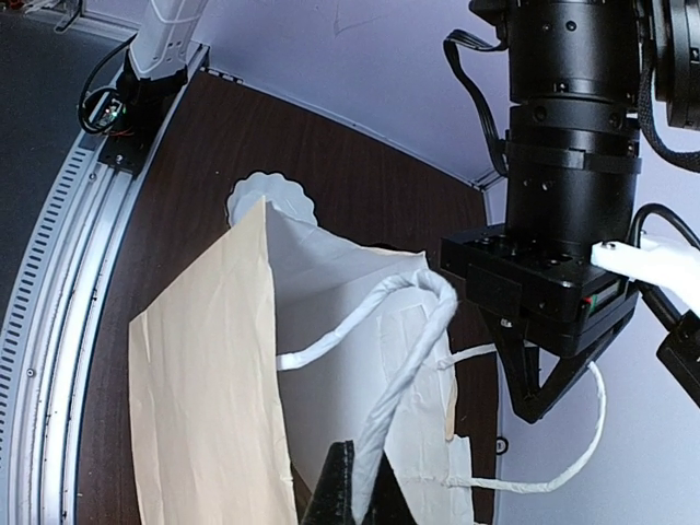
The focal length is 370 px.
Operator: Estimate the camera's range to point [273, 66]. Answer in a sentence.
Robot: I'd say 64.5 centimeters.
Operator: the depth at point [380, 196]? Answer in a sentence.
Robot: I'd estimate 68.4 centimeters.
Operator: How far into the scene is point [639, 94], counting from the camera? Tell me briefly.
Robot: Somewhere near 9.5 centimeters.
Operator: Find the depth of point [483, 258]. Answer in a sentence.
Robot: I'd say 13.2 centimeters.
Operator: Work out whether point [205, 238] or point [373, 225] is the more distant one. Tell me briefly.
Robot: Probably point [373, 225].
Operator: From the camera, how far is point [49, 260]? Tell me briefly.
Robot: About 36.0 centimeters from the camera.
